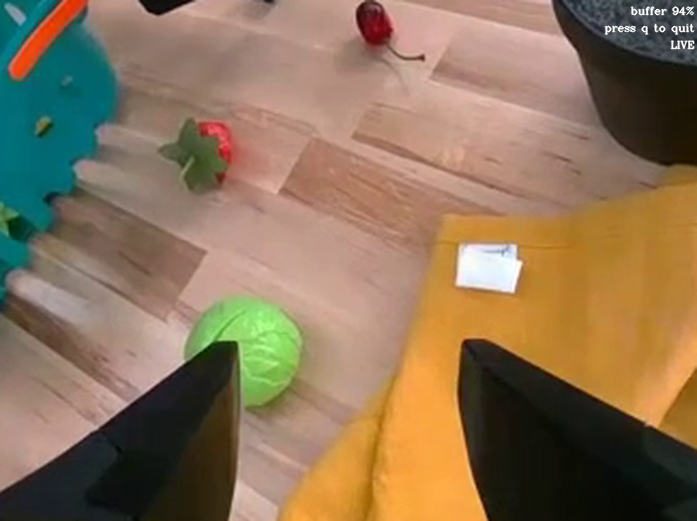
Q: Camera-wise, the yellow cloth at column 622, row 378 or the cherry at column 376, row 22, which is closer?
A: the yellow cloth
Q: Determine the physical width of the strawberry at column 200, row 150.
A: 33 millimeters
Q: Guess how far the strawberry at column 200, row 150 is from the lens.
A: 365 millimeters
